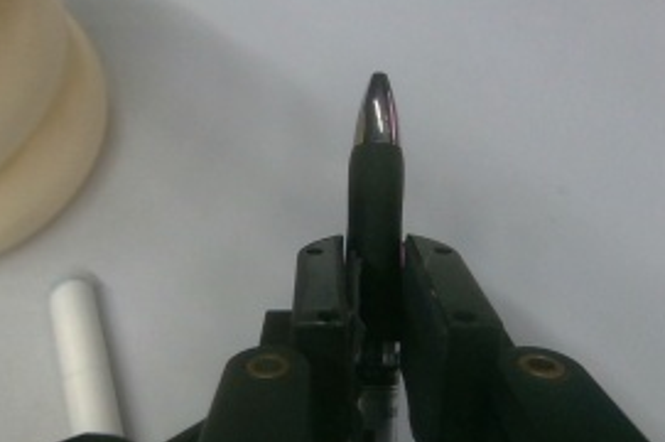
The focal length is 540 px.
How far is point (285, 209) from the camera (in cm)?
17.4
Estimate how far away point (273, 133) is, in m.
0.183
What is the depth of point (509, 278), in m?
0.169
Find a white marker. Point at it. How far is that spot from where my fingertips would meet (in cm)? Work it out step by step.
Where the fingertips would meet: at (363, 286), depth: about 11.2 cm
White marker: at (89, 384), depth: about 15.2 cm
Forward = object depth - fingertip depth = 15.2 - 11.2 = 4.0 cm
Right of the fingertips: about -7.5 cm
Down from the fingertips: about 3.0 cm
Total distance = sqrt(forward^2 + right^2 + down^2) = sqrt(4.0^2 + (-7.5)^2 + 3.0^2) = 9.0 cm
